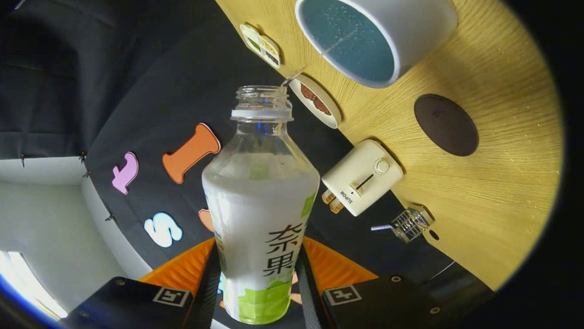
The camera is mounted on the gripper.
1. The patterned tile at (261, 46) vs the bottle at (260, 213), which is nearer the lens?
the bottle
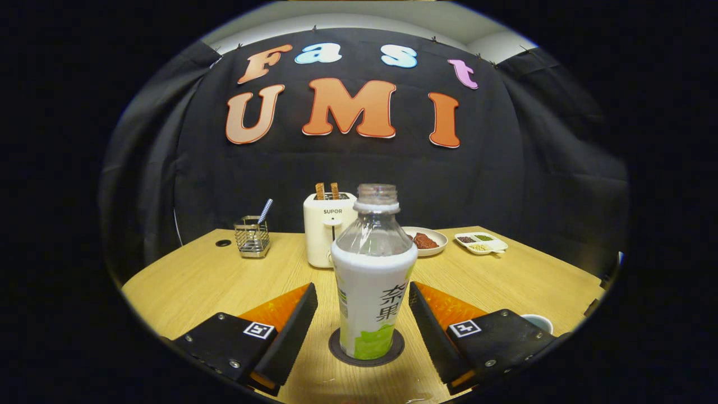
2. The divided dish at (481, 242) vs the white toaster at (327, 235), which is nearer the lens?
the white toaster
